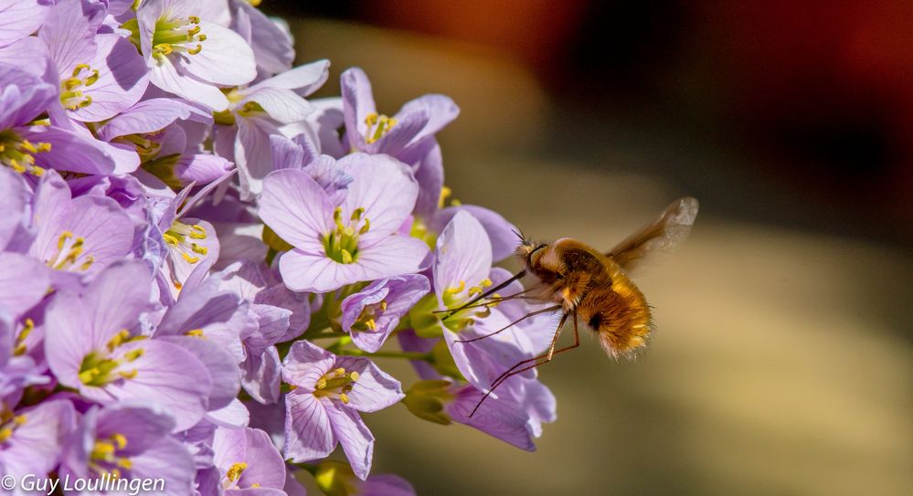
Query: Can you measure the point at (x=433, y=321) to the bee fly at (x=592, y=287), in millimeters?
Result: They're about 14 millimeters apart.
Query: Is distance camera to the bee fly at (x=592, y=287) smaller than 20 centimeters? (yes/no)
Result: Yes.
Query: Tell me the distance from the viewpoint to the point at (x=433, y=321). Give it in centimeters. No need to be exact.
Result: 11 centimeters from the camera.
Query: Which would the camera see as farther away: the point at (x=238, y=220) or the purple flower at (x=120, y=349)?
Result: the point at (x=238, y=220)
